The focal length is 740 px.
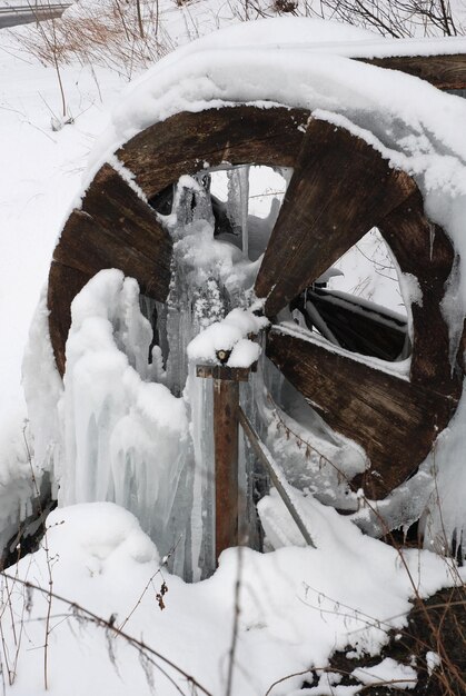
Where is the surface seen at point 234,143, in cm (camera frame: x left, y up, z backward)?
(0, 75, -271)

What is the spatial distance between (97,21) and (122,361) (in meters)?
6.14

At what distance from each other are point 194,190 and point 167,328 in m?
0.59

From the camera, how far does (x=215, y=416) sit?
8.96 ft

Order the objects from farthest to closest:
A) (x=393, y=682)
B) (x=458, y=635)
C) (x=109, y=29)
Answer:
(x=109, y=29) → (x=458, y=635) → (x=393, y=682)

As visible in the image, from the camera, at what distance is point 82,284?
312cm

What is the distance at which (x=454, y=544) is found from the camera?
116 inches

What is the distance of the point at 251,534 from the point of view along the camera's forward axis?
9.86ft

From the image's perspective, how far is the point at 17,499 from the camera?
153 inches

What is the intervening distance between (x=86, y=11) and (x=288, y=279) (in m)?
7.09

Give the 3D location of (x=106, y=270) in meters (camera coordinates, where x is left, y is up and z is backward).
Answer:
(0.52, 0.31, -3.00)

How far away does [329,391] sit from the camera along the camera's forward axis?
2.91m

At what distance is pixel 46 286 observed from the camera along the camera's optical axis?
3.24m

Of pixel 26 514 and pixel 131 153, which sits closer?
pixel 131 153

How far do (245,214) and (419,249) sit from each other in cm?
71

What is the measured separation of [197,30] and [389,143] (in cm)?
543

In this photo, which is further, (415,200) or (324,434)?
(324,434)

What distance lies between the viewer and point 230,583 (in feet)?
8.72

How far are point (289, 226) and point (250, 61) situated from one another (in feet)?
1.93

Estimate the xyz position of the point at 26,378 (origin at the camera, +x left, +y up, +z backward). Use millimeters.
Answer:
(930, -138, -3314)

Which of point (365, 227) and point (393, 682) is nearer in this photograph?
point (393, 682)

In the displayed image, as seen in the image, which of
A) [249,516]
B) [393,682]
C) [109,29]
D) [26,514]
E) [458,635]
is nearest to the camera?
[393,682]

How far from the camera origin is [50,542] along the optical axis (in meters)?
2.73
